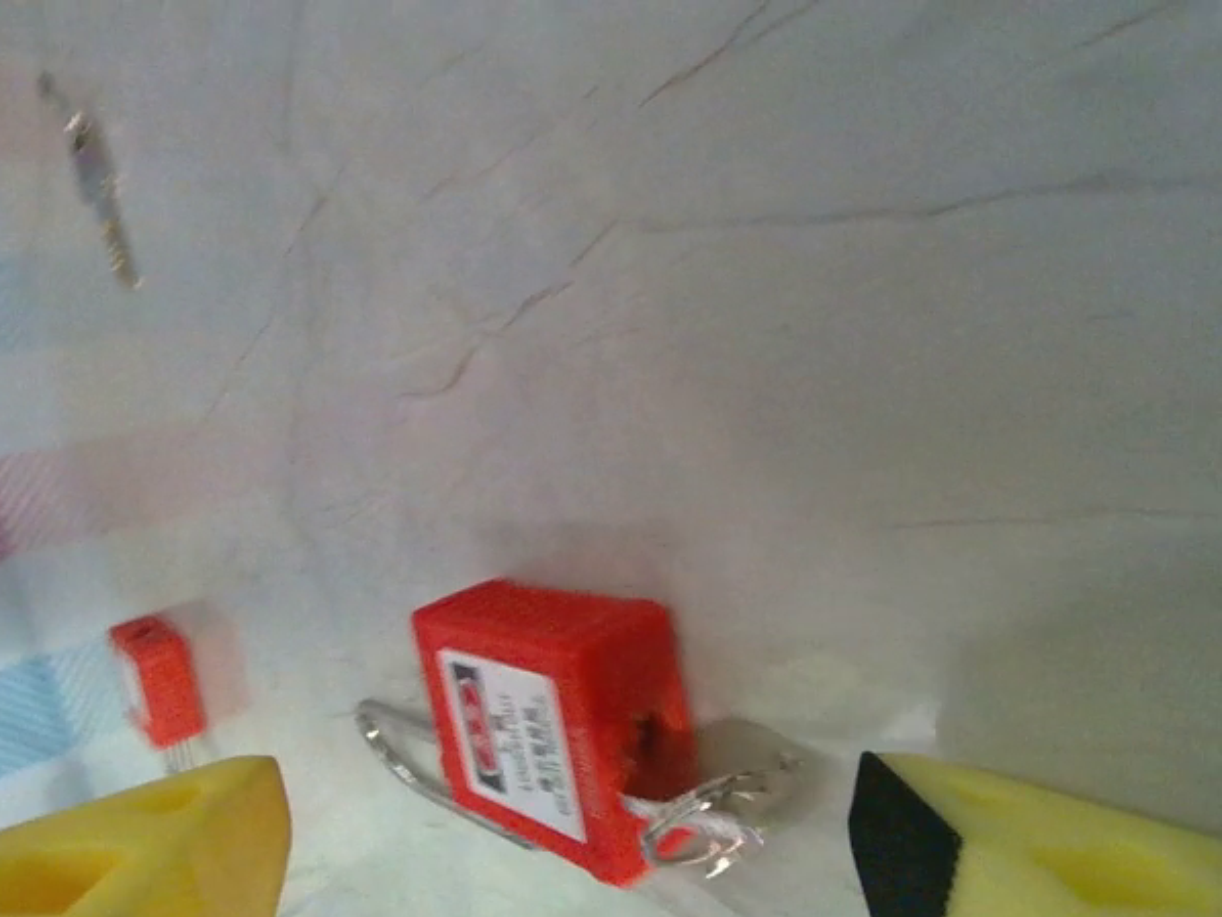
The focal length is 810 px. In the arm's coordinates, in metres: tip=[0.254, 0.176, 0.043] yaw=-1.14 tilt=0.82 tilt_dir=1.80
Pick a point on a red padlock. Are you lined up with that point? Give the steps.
Red padlock: pixel (549, 725)
Spot straight below the gripper: (748, 684)
Error right in the image ≈ -0.020 m
Error up in the image ≈ -0.007 m
Image right, in the arm's axes = (cos(yaw), sin(yaw)) = (cos(-1.14), sin(-1.14)) = (0.418, -0.909)
Image up, in the arm's axes = (-sin(yaw), cos(yaw)) = (0.909, 0.418)
Move = error right * image right + error up * image up = -0.020 * (0.418, -0.909) + (-0.007) * (0.909, 0.418) = (-0.015, 0.015) m
Target = tip + move = (0.254, 0.176) + (-0.015, 0.015) = (0.239, 0.191) m
Length of the move = sqrt((-0.015)^2 + 0.015^2) = 0.021 m
Lined up (within 0.02 m)? 0.021 >= 0.02, so no
